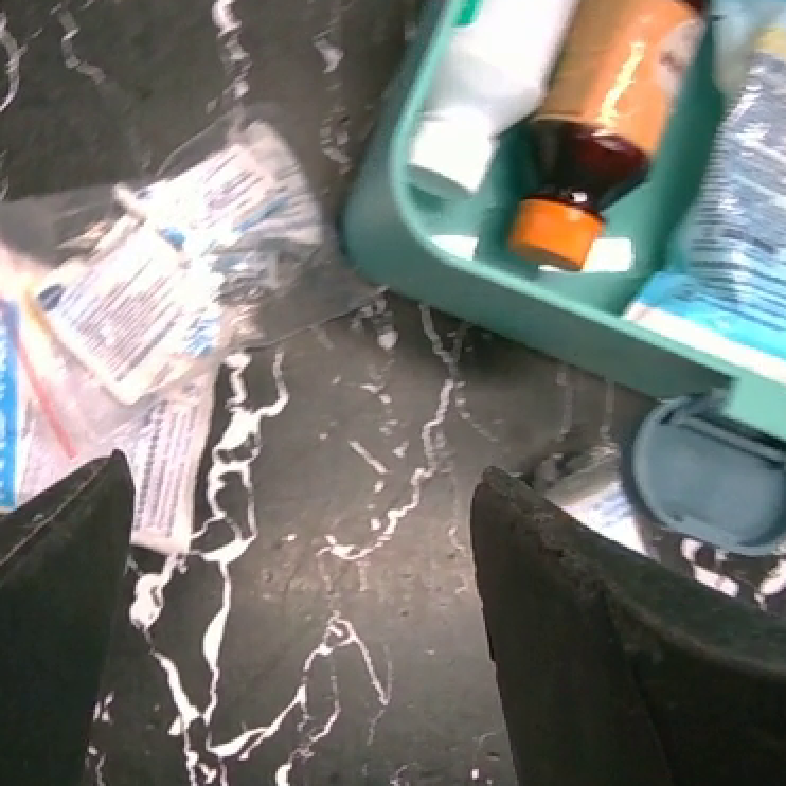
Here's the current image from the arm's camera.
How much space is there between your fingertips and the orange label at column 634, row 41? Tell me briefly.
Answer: The separation between the fingertips and the orange label at column 634, row 41 measures 8.0in.
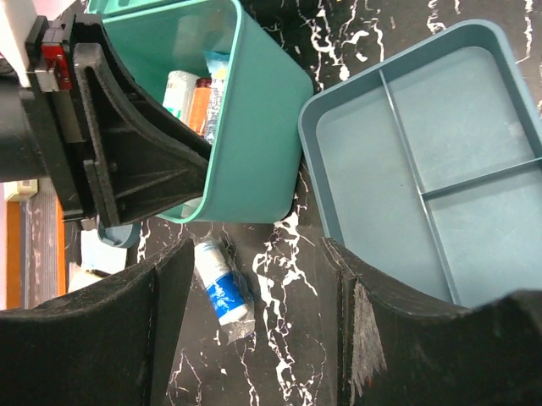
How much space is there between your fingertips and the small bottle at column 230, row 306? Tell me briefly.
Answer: The separation between the fingertips and the small bottle at column 230, row 306 measures 7.5in.
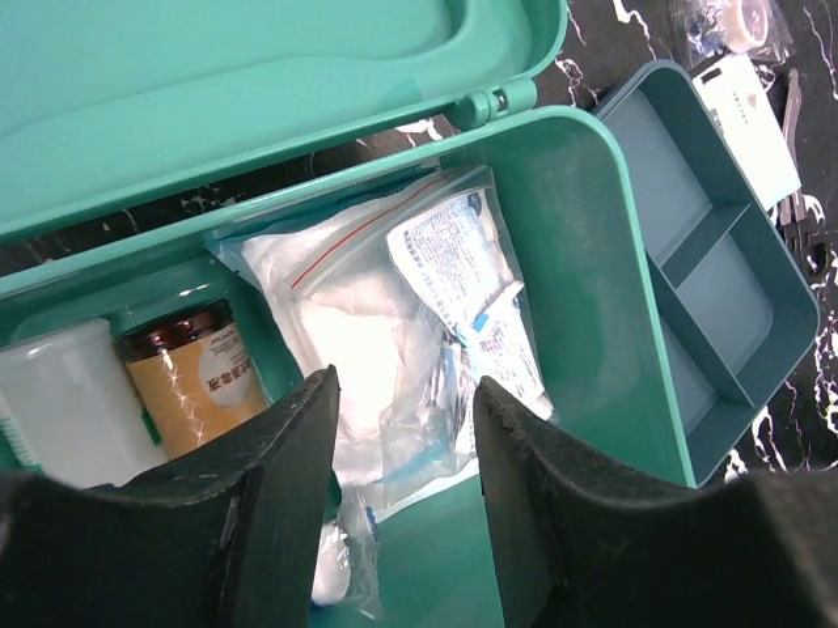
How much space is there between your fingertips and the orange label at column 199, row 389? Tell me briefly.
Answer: The separation between the fingertips and the orange label at column 199, row 389 measures 3.4in.
